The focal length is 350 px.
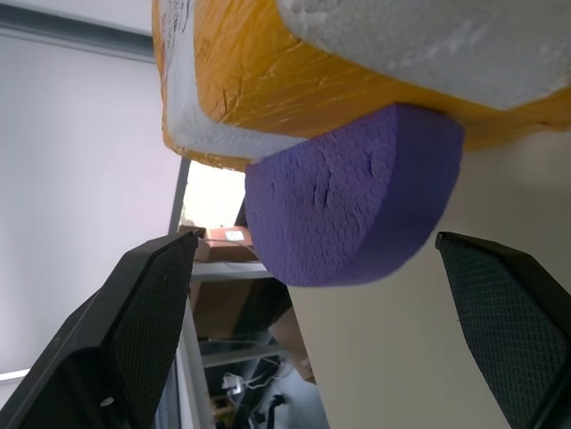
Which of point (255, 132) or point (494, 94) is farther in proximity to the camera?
point (255, 132)

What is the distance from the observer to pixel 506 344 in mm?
72

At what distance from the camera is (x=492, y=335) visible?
0.253 feet

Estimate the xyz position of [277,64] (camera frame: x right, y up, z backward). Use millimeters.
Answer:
(-1, 28, -65)

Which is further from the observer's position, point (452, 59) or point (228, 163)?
point (228, 163)

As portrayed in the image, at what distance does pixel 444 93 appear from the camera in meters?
0.077

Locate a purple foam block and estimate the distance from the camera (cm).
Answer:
(352, 210), 9.5 cm

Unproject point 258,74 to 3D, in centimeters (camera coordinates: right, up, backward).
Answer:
(-0.5, 2.7, -6.9)

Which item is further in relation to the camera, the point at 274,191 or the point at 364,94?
the point at 274,191

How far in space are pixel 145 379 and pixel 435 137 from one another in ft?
0.273

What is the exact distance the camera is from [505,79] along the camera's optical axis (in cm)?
7.3

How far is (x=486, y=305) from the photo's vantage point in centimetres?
7.9

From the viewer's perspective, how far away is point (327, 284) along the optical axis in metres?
0.108

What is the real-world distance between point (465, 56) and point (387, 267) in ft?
0.190

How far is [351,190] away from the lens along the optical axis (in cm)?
9.5

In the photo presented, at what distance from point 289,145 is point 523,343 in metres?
0.088

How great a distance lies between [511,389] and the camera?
7.1cm

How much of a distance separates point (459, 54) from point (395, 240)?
47 millimetres
